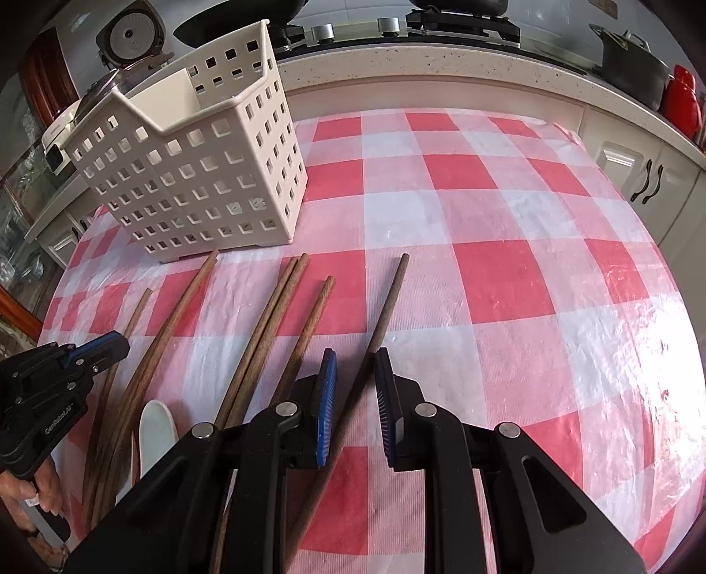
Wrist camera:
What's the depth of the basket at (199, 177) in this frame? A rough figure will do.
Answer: About 13 cm
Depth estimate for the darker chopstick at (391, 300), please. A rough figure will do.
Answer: About 15 cm
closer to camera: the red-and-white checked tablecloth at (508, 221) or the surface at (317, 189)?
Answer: The red-and-white checked tablecloth at (508, 221)
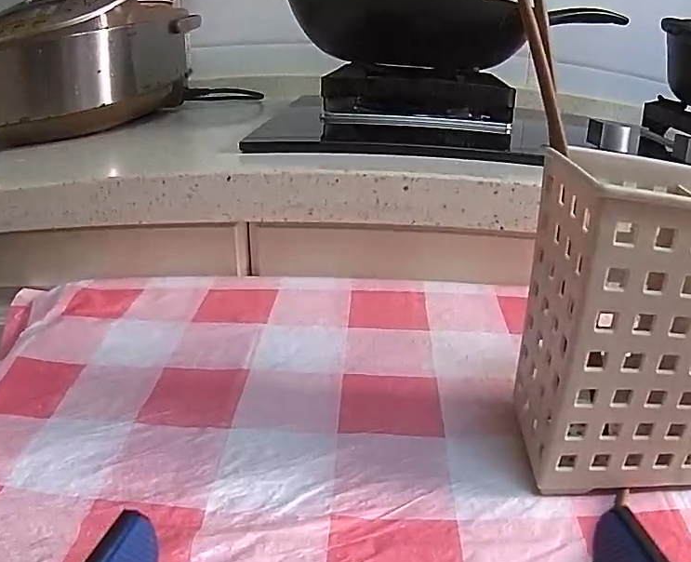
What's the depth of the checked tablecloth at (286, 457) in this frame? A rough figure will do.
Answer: About 27 cm
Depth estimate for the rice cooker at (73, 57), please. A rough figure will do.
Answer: About 59 cm
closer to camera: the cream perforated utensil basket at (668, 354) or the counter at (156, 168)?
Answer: The cream perforated utensil basket
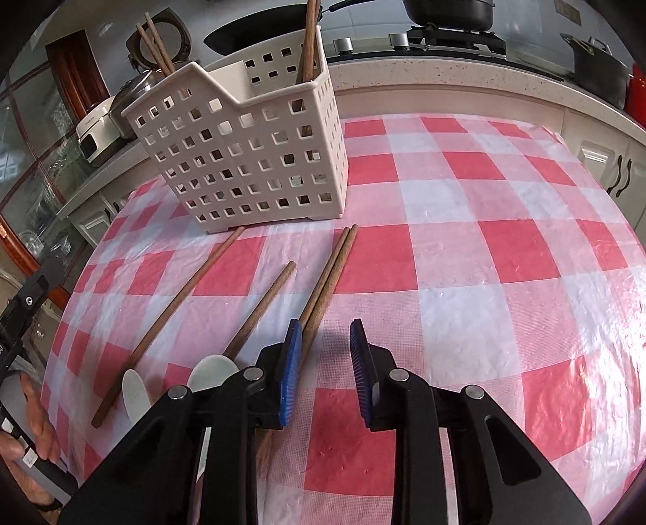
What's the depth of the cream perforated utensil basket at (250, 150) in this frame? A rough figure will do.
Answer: About 15 cm
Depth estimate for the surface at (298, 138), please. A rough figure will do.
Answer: About 14 cm
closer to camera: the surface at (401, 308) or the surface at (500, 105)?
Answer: The surface at (401, 308)
